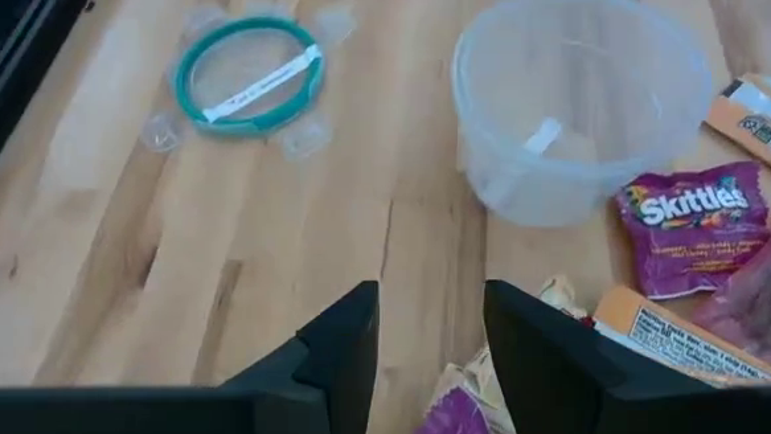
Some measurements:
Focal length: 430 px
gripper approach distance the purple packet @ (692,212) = 5.2 inches
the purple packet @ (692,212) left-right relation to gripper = right
